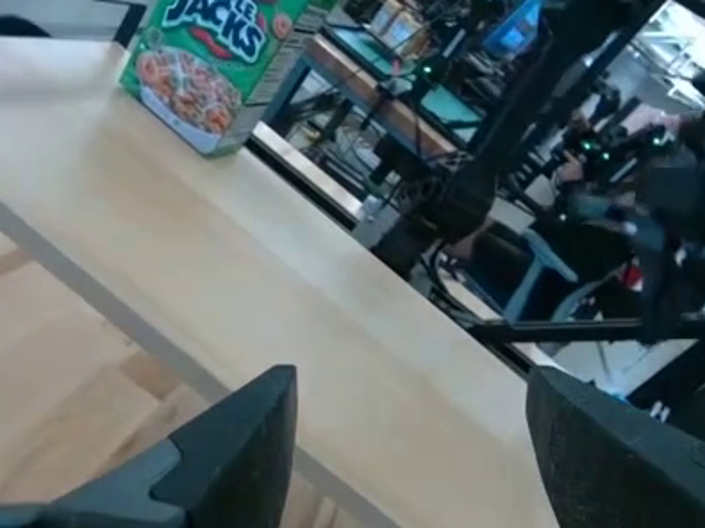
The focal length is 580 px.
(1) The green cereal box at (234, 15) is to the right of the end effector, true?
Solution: no
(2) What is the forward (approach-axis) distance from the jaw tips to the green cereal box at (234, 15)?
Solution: Approx. 24.8 cm.
